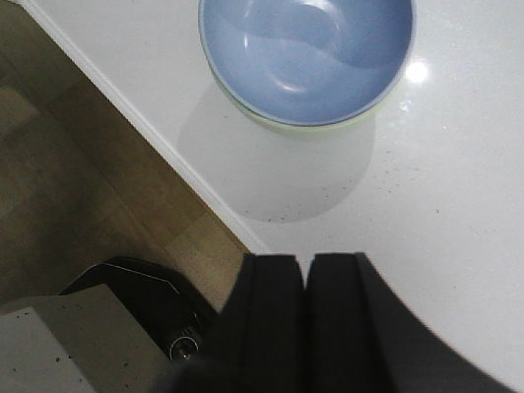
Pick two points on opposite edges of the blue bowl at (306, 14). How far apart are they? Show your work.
Actual size ≈ 13.2 cm
Opposite edges: (200, 30), (411, 30)
Apparent size = 411 - 200 = 211 px
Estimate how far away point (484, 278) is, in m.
0.323
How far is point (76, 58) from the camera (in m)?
0.381
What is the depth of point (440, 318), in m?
0.314
